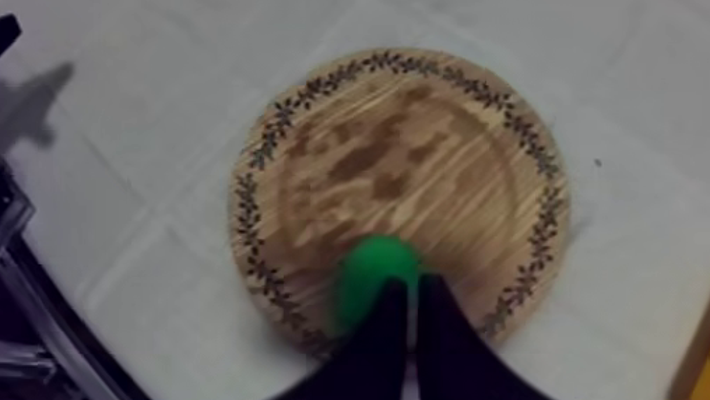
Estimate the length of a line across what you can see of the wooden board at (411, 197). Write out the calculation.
Real size ≈ 30.3 cm
Edge pixels: (230, 211), (566, 186)
Size in pixels = √((566 - 230)² + (211 - 186)²) = 337 px
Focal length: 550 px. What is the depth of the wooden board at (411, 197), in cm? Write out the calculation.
Depth = focal length × real size / size in pixels = 550 × 30.3 / 337 = 49.5 cm
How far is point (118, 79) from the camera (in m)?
0.514
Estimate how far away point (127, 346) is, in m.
0.426
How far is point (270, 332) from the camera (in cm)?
43.9
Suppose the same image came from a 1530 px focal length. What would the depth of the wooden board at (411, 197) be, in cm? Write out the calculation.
Depth = focal length × real size / size in pixels = 1530 × 30.3 / 337 = 137.6 cm
